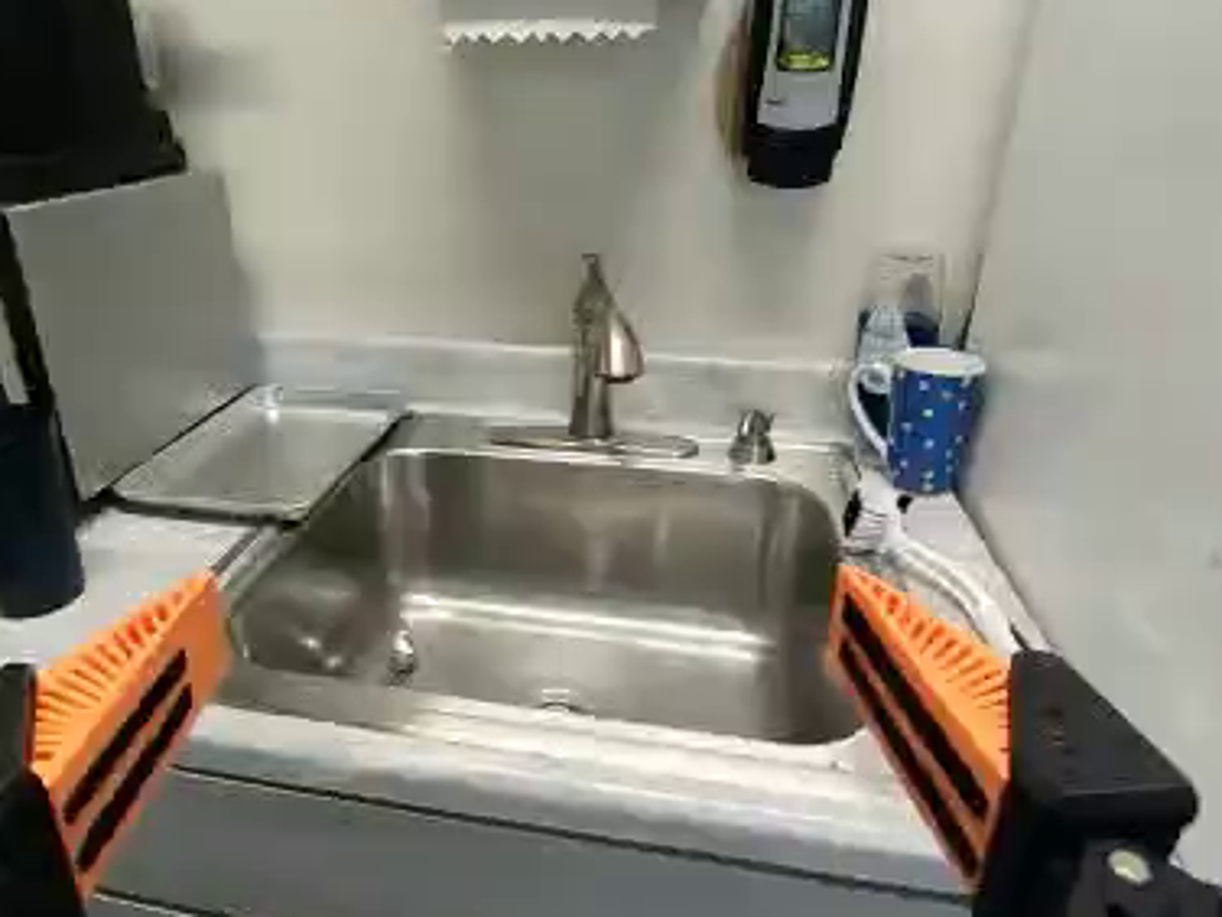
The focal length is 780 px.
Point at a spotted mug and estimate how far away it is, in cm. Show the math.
Position in the image: (934, 424)
Edge pixels: (918, 349), (918, 492)
Size in pixels = 492 - 349 = 143 px
Physical size: about 15.3 cm
Distance = focal length * physical size / size in pixels = 780 * 15.3 / 143 = 83.5 cm
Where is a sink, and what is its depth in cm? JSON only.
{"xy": [544, 577], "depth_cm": 97.7}
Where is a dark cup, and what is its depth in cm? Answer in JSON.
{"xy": [17, 515], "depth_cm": 63.1}
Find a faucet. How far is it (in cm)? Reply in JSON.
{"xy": [606, 362], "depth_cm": 89.9}
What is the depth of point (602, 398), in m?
0.932
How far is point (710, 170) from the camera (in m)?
0.923
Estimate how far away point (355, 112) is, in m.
0.980
